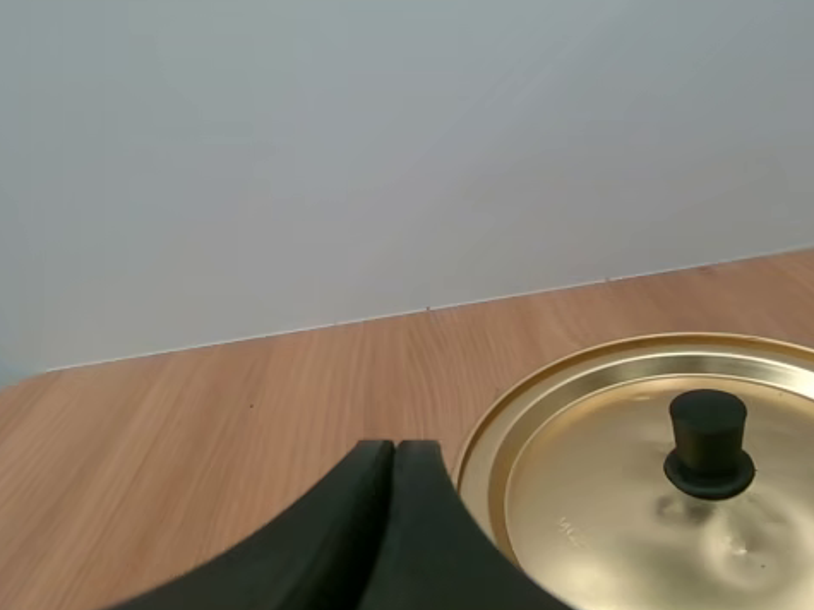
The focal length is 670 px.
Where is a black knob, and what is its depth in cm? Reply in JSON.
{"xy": [710, 444], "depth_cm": 20.1}
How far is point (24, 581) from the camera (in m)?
0.312
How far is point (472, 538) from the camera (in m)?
0.081
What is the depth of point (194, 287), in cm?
48.2
